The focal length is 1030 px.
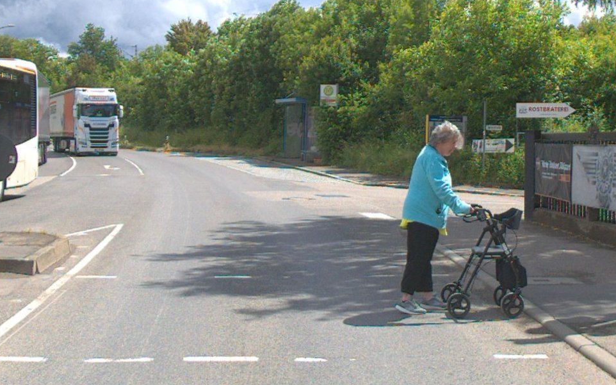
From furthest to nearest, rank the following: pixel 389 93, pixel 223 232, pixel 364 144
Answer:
pixel 364 144
pixel 389 93
pixel 223 232

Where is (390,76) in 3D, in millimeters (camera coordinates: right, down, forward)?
(3396, -4518, 42050)

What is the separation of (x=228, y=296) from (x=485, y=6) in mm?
26702

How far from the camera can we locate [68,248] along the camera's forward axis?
12456 millimetres

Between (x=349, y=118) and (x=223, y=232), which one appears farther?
(x=349, y=118)

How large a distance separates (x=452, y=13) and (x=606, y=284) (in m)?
26.3

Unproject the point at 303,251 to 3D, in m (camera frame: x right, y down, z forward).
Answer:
(-0.05, 0.70, 13.09)

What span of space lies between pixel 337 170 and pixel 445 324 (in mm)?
32408

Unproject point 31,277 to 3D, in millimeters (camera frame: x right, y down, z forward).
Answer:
(-2783, 808, 10505)

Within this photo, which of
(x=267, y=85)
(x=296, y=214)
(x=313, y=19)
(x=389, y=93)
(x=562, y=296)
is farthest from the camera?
(x=267, y=85)

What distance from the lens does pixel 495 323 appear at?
8355mm

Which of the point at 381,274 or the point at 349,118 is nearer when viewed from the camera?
the point at 381,274

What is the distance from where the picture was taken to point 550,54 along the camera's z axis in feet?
113

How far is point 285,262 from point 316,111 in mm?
34946

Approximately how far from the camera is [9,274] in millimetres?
10476

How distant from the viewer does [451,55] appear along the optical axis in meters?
36.0

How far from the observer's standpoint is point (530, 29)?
3502 centimetres

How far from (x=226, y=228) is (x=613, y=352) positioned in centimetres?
966

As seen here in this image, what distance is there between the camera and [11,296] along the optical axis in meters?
9.49

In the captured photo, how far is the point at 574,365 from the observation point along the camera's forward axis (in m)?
6.86

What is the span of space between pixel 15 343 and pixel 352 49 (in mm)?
39973

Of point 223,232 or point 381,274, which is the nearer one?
point 381,274

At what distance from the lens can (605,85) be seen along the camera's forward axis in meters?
36.8
